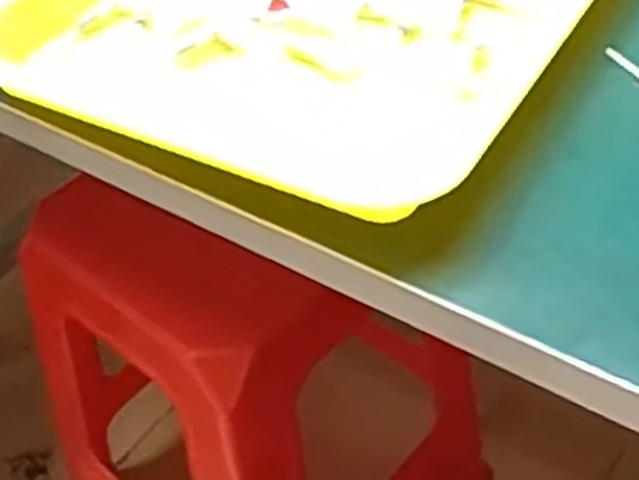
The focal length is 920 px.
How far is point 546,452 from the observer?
1070mm

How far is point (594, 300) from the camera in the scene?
1.056 ft

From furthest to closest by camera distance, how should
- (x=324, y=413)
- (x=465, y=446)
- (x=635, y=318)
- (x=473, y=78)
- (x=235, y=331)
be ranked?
(x=465, y=446), (x=324, y=413), (x=235, y=331), (x=473, y=78), (x=635, y=318)

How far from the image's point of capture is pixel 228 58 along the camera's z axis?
448 millimetres

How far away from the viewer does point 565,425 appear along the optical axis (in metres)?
1.066

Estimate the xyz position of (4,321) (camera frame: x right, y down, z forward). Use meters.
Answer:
(-0.434, 0.112, 1.296)

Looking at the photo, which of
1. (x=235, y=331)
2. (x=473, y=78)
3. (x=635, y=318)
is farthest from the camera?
(x=235, y=331)

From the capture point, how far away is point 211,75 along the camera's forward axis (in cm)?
44.2

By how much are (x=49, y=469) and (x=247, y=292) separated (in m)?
0.628

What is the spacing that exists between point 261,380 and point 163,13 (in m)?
0.313

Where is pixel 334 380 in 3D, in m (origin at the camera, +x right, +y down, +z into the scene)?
(0.014, 0.131, 0.870)

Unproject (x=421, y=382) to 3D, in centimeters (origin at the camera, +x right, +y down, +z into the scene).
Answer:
(10.0, 13.8, 90.6)

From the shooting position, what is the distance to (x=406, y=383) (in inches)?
35.37

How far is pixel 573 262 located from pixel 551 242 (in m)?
0.012

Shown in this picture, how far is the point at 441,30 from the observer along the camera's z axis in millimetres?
442

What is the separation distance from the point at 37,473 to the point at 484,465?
0.551 metres

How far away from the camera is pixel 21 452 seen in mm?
1195

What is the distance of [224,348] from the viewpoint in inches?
26.72

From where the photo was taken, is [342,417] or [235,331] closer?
[235,331]

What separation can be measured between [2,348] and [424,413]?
26.50 inches

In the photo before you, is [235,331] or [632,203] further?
[235,331]

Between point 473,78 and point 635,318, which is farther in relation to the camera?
point 473,78

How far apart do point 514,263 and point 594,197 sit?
5.0cm
